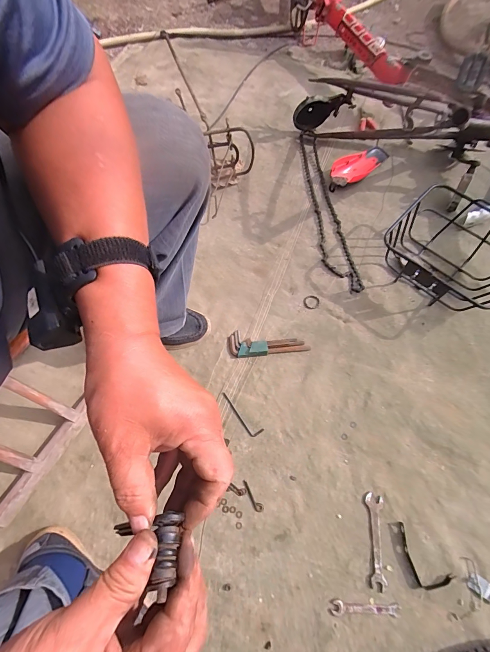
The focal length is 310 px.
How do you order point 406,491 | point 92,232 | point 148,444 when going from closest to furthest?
point 148,444, point 92,232, point 406,491

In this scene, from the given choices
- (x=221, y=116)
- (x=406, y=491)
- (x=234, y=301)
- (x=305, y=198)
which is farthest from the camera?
(x=221, y=116)

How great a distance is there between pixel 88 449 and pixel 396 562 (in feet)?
2.03

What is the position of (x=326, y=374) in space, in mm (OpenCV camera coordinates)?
(180, 108, 683)

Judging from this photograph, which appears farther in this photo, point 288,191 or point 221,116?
point 221,116

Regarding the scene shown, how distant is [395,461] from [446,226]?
560 millimetres

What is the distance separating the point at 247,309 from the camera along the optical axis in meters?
0.75

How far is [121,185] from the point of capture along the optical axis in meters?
0.23

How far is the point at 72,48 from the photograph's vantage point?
0.20 m

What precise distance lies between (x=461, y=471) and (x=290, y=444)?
33.3 centimetres

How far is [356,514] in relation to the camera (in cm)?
57.7

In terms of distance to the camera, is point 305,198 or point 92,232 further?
point 305,198

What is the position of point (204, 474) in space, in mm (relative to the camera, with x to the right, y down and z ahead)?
(-27, 98, 202)

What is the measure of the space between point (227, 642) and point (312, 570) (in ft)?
0.58

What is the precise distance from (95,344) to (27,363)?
2.083ft

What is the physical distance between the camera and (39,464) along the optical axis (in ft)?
1.91

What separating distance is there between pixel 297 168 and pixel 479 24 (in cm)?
81.7

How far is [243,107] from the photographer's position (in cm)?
102.1

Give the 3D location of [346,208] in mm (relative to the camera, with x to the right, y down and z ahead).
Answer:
(272, -314, 835)

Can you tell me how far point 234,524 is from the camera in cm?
58.0

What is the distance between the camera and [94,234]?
0.723ft

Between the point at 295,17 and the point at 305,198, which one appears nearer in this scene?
the point at 305,198

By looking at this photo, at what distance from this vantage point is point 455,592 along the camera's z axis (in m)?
0.53
